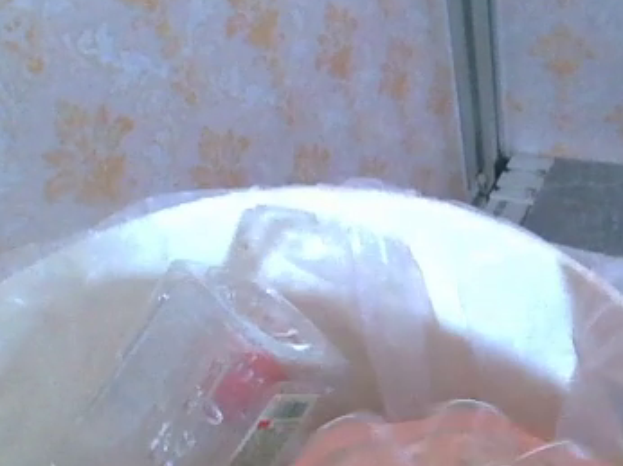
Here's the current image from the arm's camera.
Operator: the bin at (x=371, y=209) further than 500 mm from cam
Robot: no
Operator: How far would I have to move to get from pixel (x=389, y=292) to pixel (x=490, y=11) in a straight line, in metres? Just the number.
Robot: 0.459
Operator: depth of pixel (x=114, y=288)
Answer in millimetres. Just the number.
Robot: 262
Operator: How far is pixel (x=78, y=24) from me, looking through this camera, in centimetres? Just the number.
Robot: 31.9
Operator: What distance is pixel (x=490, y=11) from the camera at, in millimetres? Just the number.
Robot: 635
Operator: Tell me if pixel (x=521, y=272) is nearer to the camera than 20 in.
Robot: yes
